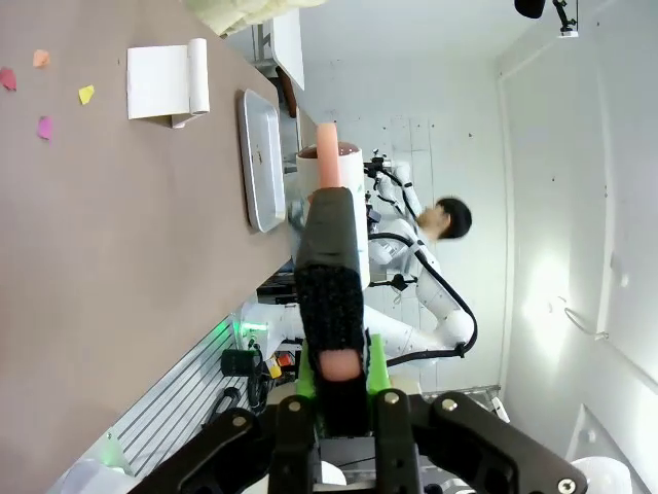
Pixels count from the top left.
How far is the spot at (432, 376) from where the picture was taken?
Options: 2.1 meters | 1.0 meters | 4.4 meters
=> 4.4 meters
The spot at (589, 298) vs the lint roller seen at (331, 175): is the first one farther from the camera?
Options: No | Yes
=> Yes
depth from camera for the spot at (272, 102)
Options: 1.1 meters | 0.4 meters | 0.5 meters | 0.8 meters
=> 1.1 meters
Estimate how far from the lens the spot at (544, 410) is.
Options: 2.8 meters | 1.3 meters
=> 2.8 meters
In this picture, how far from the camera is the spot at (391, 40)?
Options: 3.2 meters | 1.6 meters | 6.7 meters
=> 3.2 meters
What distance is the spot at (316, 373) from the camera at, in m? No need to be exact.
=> 0.1 meters
